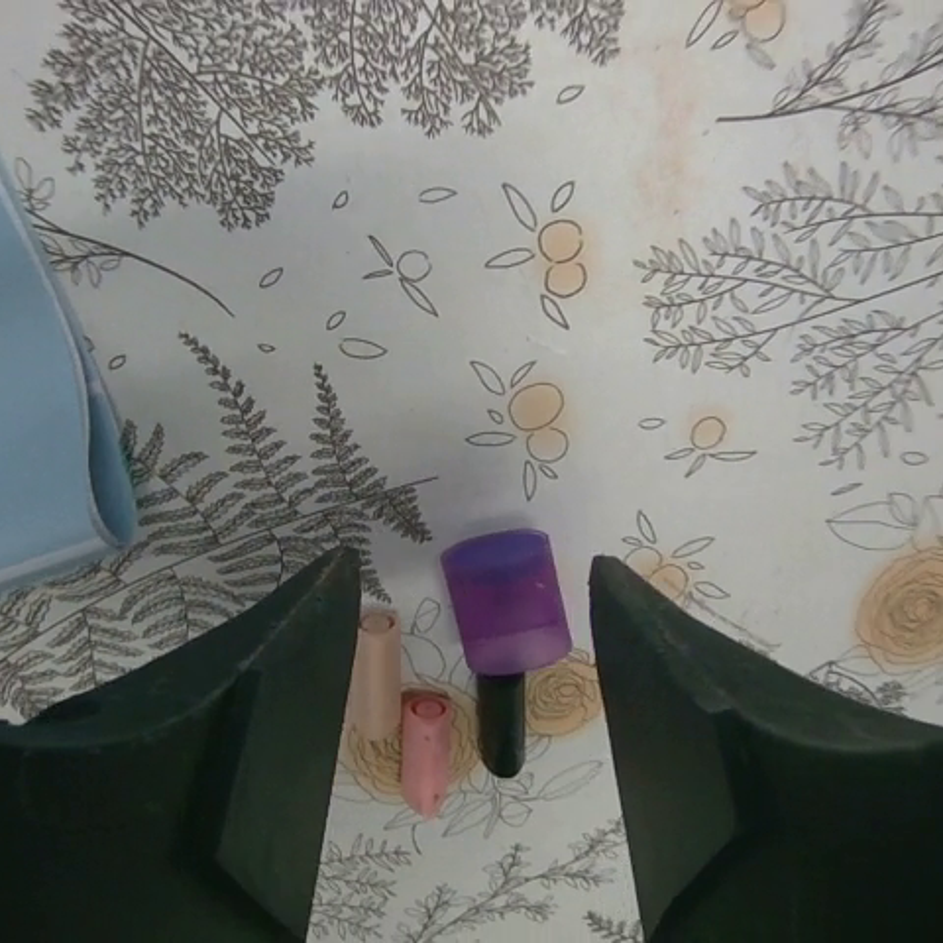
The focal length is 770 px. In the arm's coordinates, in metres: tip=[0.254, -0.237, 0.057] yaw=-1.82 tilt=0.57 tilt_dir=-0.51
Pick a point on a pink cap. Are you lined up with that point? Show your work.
Pink cap: pixel (427, 712)
Where the gripper would land: (449, 505)
Offset right in the picture ≈ -0.007 m
Offset up in the picture ≈ -0.055 m
Picture right, in the arm's axes = (cos(yaw), sin(yaw)) = (cos(-1.82), sin(-1.82)) = (-0.247, -0.969)
Picture up, in the arm's axes = (-sin(yaw), cos(yaw)) = (0.969, -0.247)
Move = offset right · picture right + offset up · picture up = -0.007 · (-0.247, -0.969) + (-0.055) · (0.969, -0.247) = (-0.052, 0.020) m
Target = tip + move = (0.254, -0.237) + (-0.052, 0.020) = (0.202, -0.217) m
Length of the move = √((-0.052)² + 0.020²) = 0.056 m
Lined up (within 0.02 m)? 0.056 ≥ 0.02, so no
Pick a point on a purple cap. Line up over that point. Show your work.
Purple cap: pixel (501, 574)
Where the gripper would land: (449, 505)
Offset right in the picture ≈ 0.010 m
Offset up in the picture ≈ -0.013 m
Picture right, in the arm's axes = (cos(yaw), sin(yaw)) = (cos(-1.82), sin(-1.82)) = (-0.247, -0.969)
Picture up, in the arm's axes = (-sin(yaw), cos(yaw)) = (0.969, -0.247)
Move = offset right · picture right + offset up · picture up = 0.010 · (-0.247, -0.969) + (-0.013) · (0.969, -0.247) = (-0.015, -0.006) m
Target = tip + move = (0.254, -0.237) + (-0.015, -0.006) = (0.239, -0.243) m
Length of the move = √((-0.015)² + (-0.006)²) = 0.016 m
Lined up before the move (within 0.02 m)? 0.016 < 0.02, so yes
